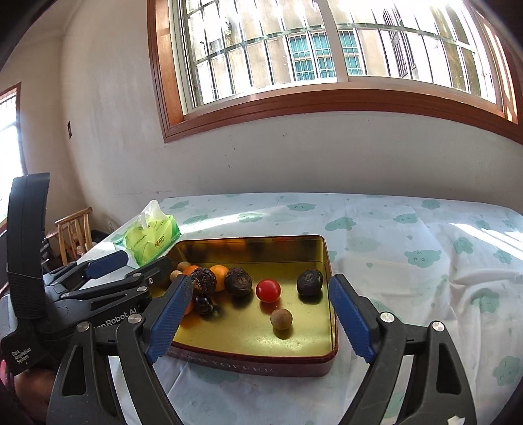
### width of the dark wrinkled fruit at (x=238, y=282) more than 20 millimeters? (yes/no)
Yes

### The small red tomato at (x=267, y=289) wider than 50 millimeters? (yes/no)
No

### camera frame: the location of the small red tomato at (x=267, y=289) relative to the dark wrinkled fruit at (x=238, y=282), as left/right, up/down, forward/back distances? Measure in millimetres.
37 millimeters to the right / 4 millimeters down / 15 millimeters back

